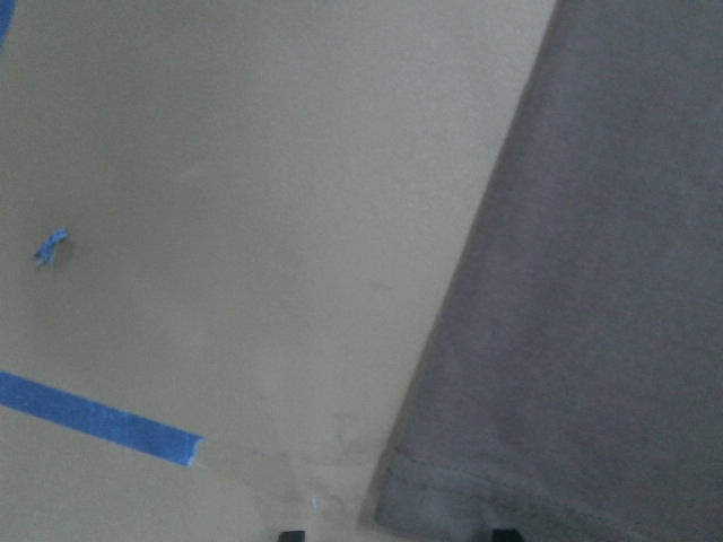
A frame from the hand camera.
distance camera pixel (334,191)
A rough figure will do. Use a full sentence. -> In camera coordinates, pixel (334,191) has a depth of 15 centimeters.
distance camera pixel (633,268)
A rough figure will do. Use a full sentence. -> In camera coordinates, pixel (633,268) has a depth of 15 centimeters.
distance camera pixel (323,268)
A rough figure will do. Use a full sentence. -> In camera coordinates, pixel (323,268) has a depth of 15 centimeters.
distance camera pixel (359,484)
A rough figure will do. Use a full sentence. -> In camera coordinates, pixel (359,484) has a depth of 15 centimeters.
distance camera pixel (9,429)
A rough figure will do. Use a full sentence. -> In camera coordinates, pixel (9,429) has a depth of 16 centimeters.
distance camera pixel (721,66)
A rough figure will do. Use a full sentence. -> In camera coordinates, pixel (721,66) has a depth of 14 centimeters.
